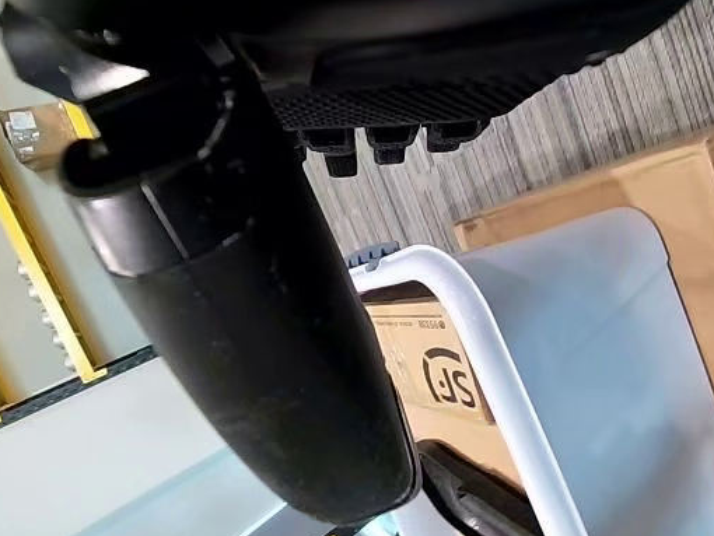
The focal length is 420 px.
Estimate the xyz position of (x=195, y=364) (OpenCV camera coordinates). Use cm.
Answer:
(-2.5, 1.5, 6.3)

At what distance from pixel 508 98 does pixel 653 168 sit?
50.8cm

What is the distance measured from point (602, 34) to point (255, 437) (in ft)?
0.251

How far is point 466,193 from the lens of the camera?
92.9 centimetres

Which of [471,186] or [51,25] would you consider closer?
[51,25]

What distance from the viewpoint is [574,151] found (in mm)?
697

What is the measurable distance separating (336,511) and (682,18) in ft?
2.260

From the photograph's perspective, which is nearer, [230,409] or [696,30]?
[230,409]

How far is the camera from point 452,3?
0.165 ft

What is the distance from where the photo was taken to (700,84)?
535 millimetres

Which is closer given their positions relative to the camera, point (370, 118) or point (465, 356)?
point (370, 118)

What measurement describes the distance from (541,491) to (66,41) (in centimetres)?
40.0

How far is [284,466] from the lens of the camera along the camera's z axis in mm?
75

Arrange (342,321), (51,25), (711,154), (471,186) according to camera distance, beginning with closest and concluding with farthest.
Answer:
(51,25)
(342,321)
(711,154)
(471,186)

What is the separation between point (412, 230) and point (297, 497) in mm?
1080

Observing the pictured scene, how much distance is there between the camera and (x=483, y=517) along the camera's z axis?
0.526 metres

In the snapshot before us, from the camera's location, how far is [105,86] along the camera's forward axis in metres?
0.052

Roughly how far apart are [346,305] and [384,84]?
3.5cm

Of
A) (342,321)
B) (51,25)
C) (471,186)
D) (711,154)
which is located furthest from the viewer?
(471,186)

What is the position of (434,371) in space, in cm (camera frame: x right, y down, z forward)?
(9.0, 12.0, 49.4)

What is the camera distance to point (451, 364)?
45.9cm

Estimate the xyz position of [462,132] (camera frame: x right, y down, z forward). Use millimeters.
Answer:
(27, -35, 110)

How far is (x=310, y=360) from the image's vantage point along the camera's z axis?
66 millimetres
